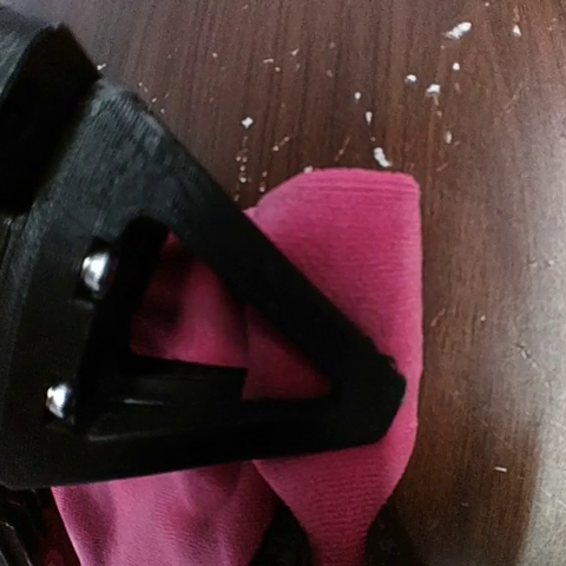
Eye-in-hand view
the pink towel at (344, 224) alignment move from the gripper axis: right by 0.1 centimetres, up by 6.6 centimetres
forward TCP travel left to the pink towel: 1.7 centimetres
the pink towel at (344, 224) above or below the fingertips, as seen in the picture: above
